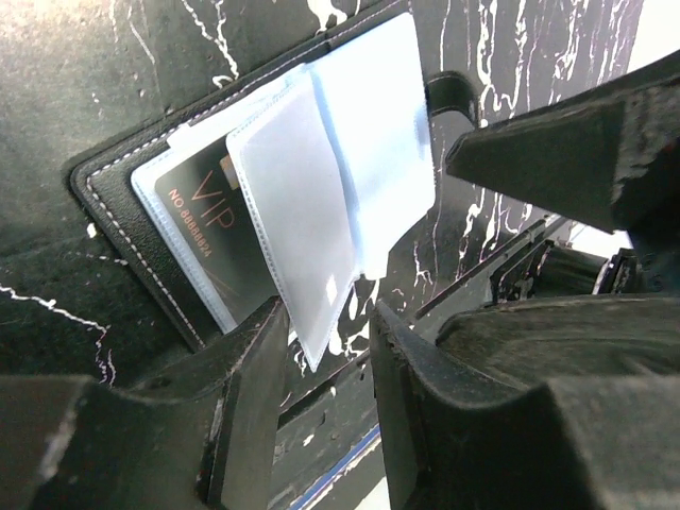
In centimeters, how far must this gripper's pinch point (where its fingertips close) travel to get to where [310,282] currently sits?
1.2

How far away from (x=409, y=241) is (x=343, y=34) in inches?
4.69

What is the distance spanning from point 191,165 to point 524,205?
0.325 m

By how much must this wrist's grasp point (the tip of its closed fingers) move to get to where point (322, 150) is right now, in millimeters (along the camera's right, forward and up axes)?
(-2, 3, 58)

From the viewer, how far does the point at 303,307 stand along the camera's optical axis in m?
0.148

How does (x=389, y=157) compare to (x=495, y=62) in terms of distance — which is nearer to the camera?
(x=389, y=157)

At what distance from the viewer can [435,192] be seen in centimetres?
22.5

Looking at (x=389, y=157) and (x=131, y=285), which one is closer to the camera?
(x=131, y=285)

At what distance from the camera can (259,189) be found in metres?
0.121

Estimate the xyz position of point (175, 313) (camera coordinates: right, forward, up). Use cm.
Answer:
(-5.3, 14.1, -1.9)

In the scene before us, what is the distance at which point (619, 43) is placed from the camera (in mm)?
446

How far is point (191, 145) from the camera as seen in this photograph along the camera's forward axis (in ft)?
0.398

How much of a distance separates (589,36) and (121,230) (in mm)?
430

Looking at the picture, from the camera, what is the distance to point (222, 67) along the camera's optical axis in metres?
0.130

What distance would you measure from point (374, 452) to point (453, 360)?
8.66 inches

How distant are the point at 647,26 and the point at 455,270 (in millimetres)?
457

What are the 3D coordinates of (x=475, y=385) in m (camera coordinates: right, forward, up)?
(0.026, 0.074, -0.023)

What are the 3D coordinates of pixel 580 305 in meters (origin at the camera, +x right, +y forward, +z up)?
(0.050, 0.083, -0.010)

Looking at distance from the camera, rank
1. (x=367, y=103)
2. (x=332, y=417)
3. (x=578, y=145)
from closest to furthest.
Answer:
(x=578, y=145), (x=367, y=103), (x=332, y=417)

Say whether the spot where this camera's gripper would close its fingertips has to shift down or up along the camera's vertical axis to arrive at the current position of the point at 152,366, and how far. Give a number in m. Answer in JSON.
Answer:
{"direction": "down", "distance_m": 0.018}

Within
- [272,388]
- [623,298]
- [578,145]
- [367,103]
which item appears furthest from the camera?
[367,103]

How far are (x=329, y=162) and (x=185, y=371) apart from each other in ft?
0.327

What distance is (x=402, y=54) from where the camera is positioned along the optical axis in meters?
0.175

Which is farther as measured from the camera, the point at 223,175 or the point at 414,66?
the point at 414,66

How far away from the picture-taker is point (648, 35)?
502 mm

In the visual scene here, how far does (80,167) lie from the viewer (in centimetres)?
10.8

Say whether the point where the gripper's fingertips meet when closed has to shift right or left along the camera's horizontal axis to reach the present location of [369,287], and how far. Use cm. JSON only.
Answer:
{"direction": "right", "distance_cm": 2.2}
